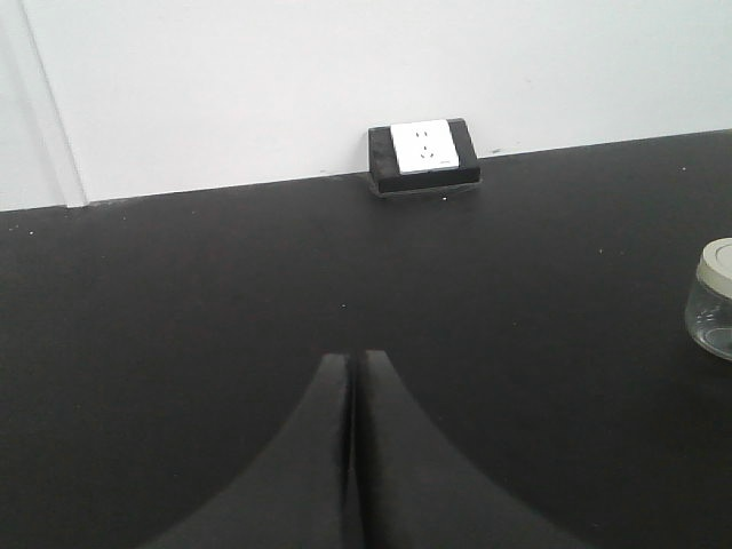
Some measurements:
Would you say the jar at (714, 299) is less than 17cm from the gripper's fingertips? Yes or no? no
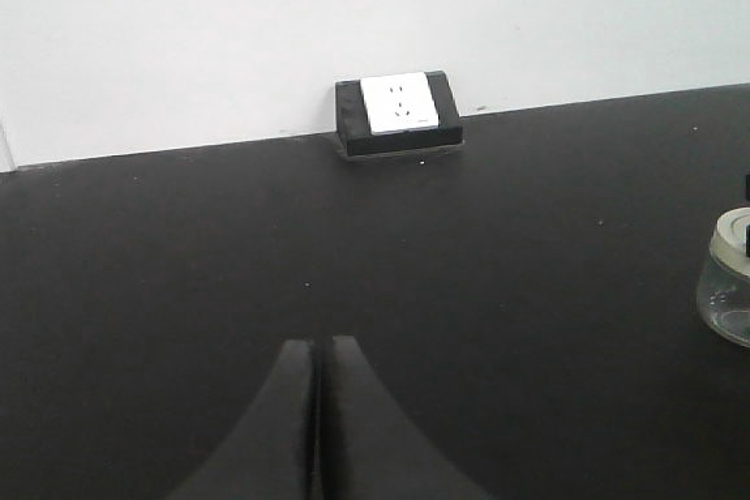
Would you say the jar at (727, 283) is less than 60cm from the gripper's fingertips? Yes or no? yes
